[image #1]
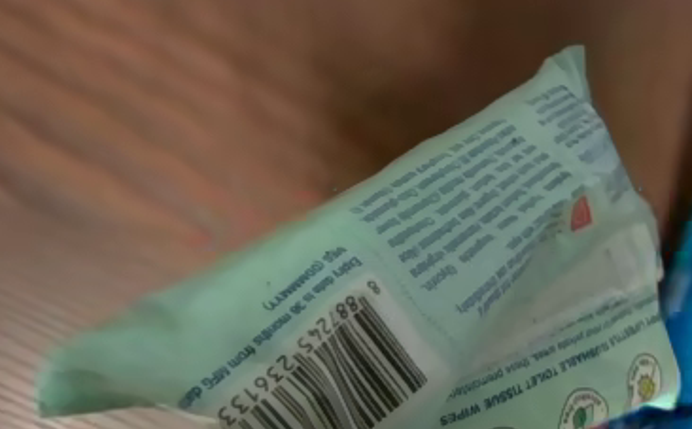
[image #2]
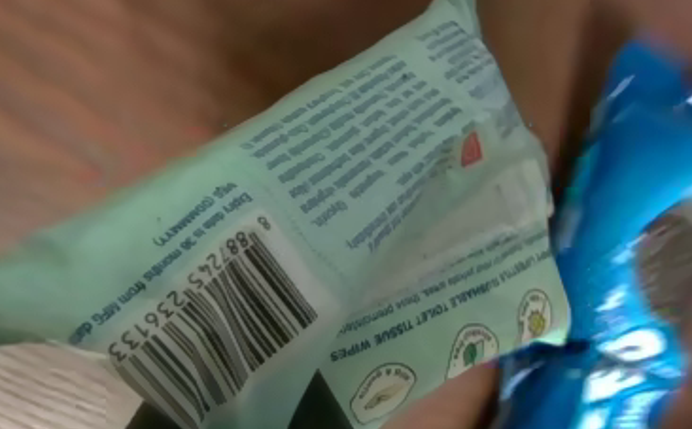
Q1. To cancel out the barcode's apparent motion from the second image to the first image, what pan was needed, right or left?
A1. right

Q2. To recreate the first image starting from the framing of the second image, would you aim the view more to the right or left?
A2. left

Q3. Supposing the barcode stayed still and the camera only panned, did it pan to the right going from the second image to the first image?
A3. no

